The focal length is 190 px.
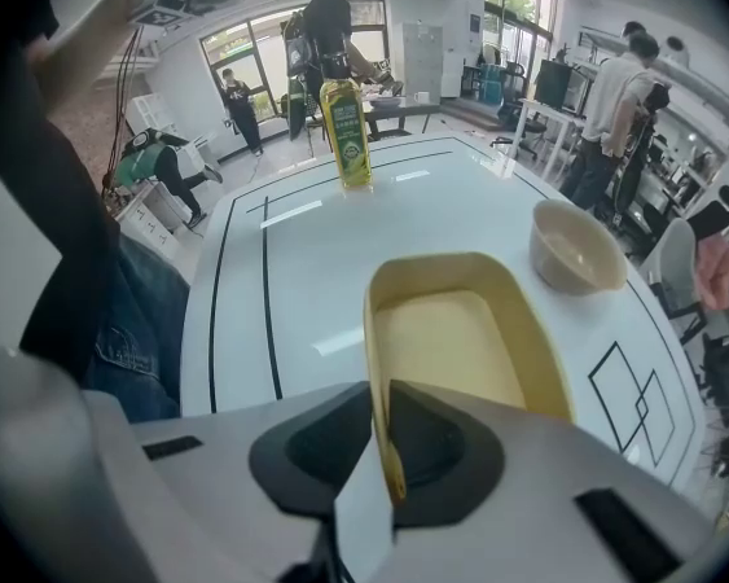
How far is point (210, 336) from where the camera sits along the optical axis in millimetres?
189

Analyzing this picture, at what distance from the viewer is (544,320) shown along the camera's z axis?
0.141 metres

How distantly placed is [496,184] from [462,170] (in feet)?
0.211

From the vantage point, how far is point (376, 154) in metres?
0.341

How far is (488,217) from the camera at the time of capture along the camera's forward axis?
21.5cm

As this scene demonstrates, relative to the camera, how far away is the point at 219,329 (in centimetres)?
19.1

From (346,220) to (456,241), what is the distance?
0.141m

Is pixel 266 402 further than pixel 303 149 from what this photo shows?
No

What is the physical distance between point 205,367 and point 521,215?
427 millimetres

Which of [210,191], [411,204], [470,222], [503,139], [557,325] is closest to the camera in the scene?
[557,325]

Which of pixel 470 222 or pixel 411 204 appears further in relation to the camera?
pixel 411 204

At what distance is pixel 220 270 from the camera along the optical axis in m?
0.239

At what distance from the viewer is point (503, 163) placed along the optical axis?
0.916 feet

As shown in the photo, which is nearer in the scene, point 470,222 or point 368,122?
point 470,222

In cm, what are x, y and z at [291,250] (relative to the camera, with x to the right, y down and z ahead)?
(-9.0, -5.0, 23.3)

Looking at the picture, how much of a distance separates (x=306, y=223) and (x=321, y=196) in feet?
0.214

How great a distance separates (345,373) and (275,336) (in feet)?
0.257

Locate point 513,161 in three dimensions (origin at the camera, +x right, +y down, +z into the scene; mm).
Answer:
(297, -263, 282)

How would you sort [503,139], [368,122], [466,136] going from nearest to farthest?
[466,136], [368,122], [503,139]

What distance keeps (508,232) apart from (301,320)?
259mm

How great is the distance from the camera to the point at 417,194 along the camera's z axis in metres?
0.254

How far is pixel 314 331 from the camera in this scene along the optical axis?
17.6cm

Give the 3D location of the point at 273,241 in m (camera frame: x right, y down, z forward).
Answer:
(-0.123, -0.067, 0.249)
